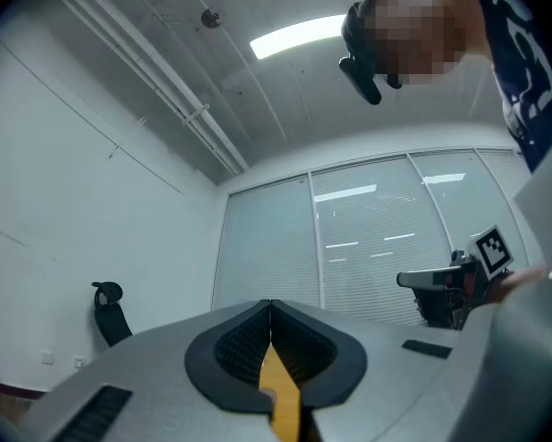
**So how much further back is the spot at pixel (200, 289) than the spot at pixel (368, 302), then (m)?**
0.58 metres.

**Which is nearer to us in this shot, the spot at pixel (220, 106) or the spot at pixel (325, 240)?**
The spot at pixel (325, 240).

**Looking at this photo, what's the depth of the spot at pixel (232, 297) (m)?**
1.33 metres.

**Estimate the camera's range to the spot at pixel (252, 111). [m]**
2.12 metres.

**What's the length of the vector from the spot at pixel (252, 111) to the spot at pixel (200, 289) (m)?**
2.68 metres.

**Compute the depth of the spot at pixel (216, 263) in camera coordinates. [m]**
1.56 metres.

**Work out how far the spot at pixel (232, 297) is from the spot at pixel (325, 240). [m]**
1.05 metres.

